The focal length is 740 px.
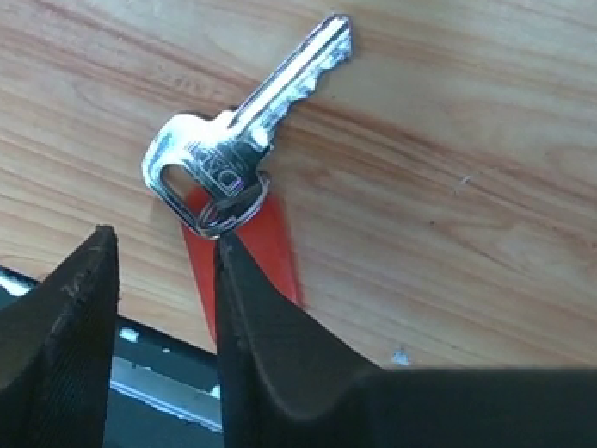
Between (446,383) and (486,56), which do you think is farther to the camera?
(486,56)

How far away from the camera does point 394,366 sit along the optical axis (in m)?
0.170

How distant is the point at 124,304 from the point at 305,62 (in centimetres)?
7.5

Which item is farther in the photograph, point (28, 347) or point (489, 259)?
point (489, 259)

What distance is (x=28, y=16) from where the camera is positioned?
14.1 cm

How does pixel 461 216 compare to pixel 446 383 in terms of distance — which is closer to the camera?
pixel 446 383

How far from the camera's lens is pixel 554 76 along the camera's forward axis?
134 mm

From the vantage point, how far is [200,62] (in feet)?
0.463

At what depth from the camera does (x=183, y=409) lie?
0.622ft

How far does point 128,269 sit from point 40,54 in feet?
0.174

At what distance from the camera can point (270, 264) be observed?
15.9cm

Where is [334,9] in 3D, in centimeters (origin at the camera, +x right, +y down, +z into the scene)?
(0.6, -3.9, 13.3)

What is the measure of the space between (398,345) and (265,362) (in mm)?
89

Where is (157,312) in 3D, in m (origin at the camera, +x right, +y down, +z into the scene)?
(-0.033, 0.021, 0.174)

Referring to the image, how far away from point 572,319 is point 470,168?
0.127 ft

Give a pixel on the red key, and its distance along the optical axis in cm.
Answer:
(238,140), 14.6 cm

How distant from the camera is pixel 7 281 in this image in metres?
0.178

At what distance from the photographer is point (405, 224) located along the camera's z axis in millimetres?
153
